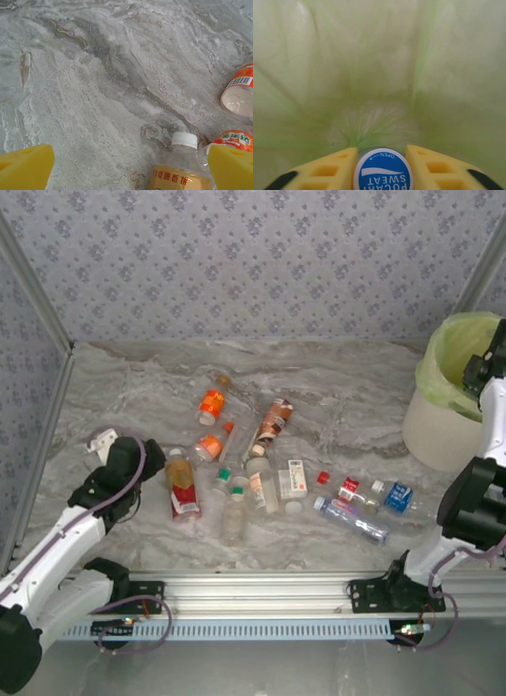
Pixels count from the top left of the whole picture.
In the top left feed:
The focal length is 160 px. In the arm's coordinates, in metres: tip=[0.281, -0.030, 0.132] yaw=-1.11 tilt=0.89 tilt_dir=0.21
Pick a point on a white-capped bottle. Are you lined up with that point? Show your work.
White-capped bottle: pixel (182, 168)
Spot straight below the gripper: (103, 157)
Error right in the image ≈ 0.077 m
Error up in the image ≈ -0.011 m
Image right, in the arm's axes = (cos(yaw), sin(yaw)) = (cos(-1.11), sin(-1.11)) = (0.445, -0.896)
Image up, in the arm's axes = (-sin(yaw), cos(yaw)) = (0.896, 0.445)
Move = error right · image right + error up · image up = 0.077 · (0.445, -0.896) + (-0.011) · (0.896, 0.445) = (0.024, -0.074) m
New position = tip + move = (0.281, -0.030) + (0.024, -0.074) = (0.305, -0.104) m
Length of the move = √(0.024² + (-0.074)²) = 0.078 m
Lined up (within 0.02 m)? 0.078 ≥ 0.02, so no
